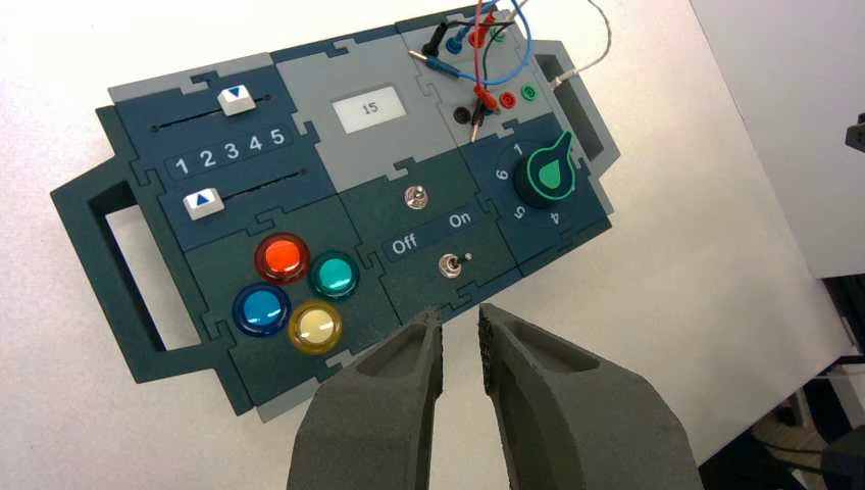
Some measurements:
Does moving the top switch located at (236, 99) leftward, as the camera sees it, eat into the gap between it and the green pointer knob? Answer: No
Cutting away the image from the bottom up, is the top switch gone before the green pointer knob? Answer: No
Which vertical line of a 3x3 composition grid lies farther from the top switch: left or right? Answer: Right
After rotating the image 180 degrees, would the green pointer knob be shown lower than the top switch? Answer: No
